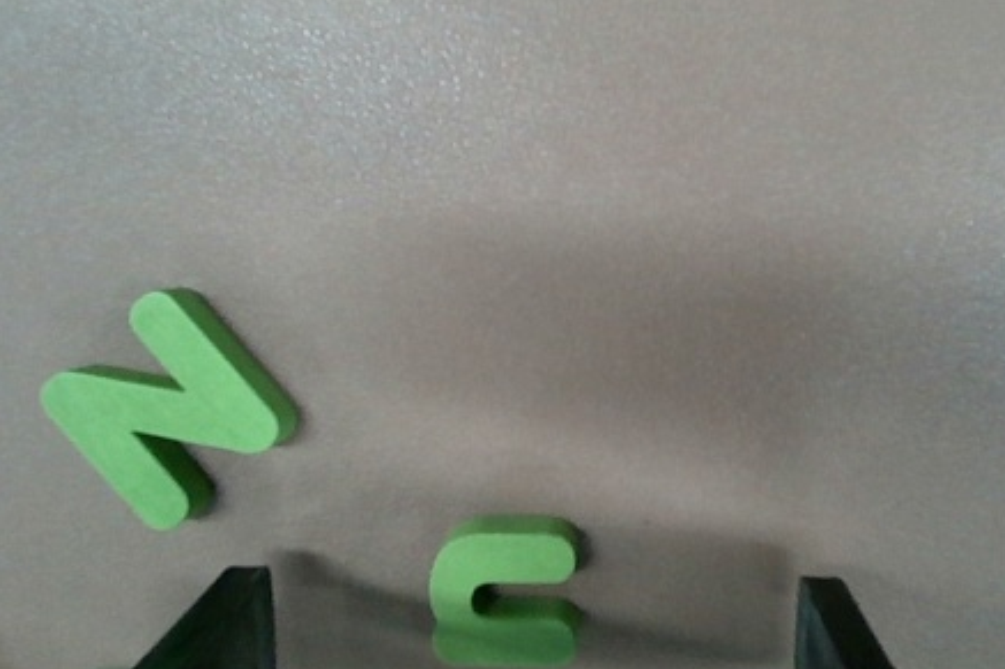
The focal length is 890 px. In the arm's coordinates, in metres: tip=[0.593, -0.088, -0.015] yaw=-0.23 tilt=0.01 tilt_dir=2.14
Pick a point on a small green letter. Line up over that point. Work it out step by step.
Small green letter: at (456, 589)
Going straight down, the gripper lands at: (535, 617)
Offset right in the image ≈ -0.011 m
Offset up in the image ≈ 0.014 m
Image right, in the arm's axes = (cos(yaw), sin(yaw)) = (cos(-0.23), sin(-0.23)) = (0.974, -0.228)
Image up, in the arm's axes = (-sin(yaw), cos(yaw)) = (0.228, 0.974)
Move = offset right · image right + offset up · image up = -0.011 · (0.974, -0.228) + 0.014 · (0.228, 0.974) = (-0.008, 0.016) m
Target = tip + move = (0.593, -0.088) + (-0.008, 0.016) = (0.585, -0.072) m
Distance to move = √((-0.008)² + 0.016²) = 0.018 m
Already lined up (within 0.02 m)? 0.018 < 0.02, so yes
